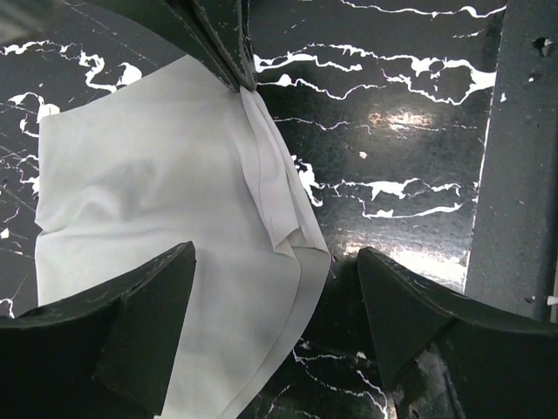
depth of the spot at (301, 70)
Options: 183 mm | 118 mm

183 mm

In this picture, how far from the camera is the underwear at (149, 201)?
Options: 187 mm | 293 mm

187 mm

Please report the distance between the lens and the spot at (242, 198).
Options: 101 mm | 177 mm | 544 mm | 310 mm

177 mm

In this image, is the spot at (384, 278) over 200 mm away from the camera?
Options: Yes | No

No

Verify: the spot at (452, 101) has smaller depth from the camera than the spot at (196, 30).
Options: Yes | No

No

